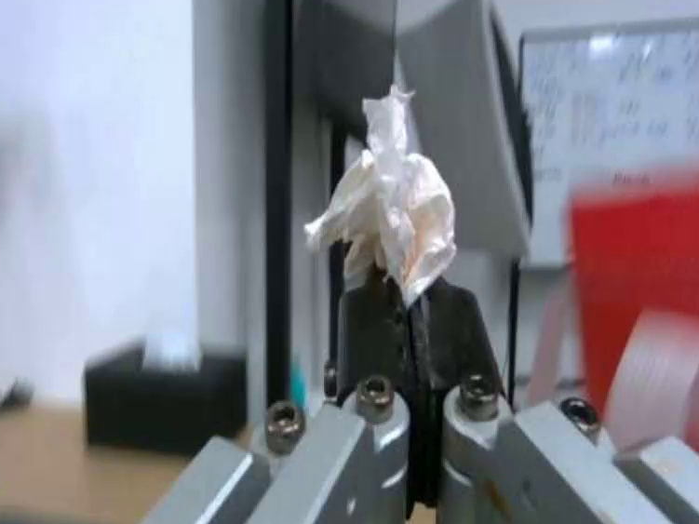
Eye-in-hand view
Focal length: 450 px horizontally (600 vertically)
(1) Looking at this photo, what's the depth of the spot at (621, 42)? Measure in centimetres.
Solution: 247.1 cm.
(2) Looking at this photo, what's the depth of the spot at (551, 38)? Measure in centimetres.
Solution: 251.9 cm.
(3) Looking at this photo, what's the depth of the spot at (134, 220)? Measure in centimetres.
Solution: 76.2 cm.
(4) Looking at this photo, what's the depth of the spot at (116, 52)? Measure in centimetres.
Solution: 73.6 cm.
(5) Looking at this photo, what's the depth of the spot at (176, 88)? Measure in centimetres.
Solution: 72.3 cm.
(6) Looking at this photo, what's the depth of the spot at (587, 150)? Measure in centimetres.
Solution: 257.7 cm.
